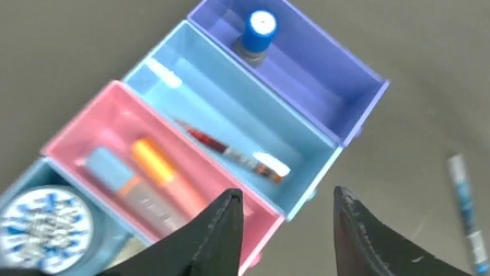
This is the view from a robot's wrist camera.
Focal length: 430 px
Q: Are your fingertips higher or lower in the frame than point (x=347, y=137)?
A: In the frame, the fingertips appear lower than point (x=347, y=137).
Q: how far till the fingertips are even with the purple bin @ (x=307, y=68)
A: Roughly 25.2cm ahead of the tips.
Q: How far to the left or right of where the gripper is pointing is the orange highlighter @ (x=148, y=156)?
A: Roughly 11.6cm left for the orange highlighter @ (x=148, y=156).
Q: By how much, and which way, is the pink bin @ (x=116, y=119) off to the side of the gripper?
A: 14.9cm left, more or less.
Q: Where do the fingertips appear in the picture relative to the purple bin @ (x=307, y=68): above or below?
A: The fingertips appear below the purple bin @ (x=307, y=68) in the picture.
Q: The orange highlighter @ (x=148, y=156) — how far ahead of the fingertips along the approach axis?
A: About 14.1cm along the axis.
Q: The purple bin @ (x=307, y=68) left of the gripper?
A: no
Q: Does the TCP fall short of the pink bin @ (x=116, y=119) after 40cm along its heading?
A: no
